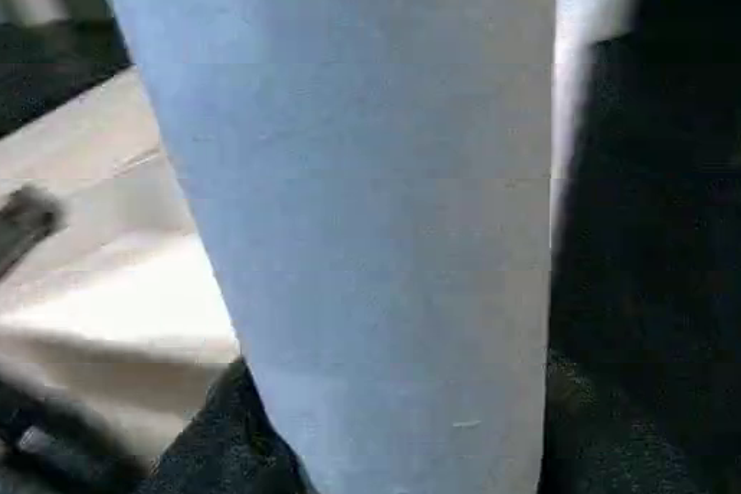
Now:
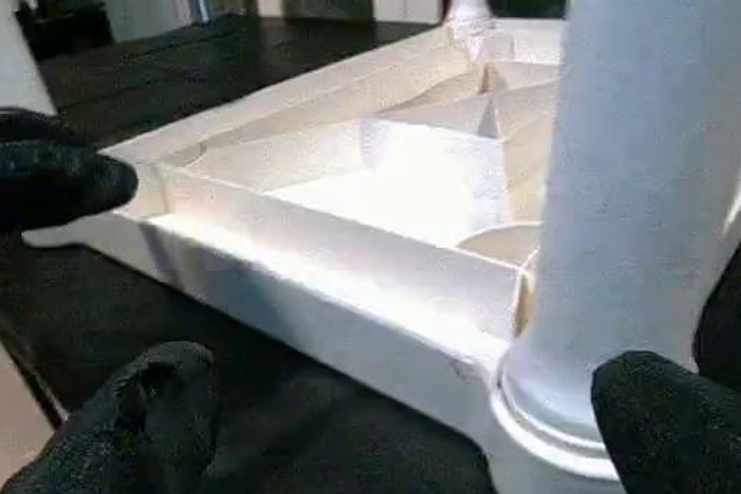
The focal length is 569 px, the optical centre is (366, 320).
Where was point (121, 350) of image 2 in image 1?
out of view
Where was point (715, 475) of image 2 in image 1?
on the gripper
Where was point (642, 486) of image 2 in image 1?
on the gripper
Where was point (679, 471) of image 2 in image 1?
on the gripper
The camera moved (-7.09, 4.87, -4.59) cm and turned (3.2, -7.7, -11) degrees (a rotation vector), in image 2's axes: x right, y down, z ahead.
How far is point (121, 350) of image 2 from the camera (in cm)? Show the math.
Match in image 1: out of view, so can't triangulate
Estimated depth ≈ 26.5 cm
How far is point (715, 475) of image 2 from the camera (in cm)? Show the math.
Match in image 1: it moves with the camera, so can't triangulate
Estimated depth ≈ 6.8 cm
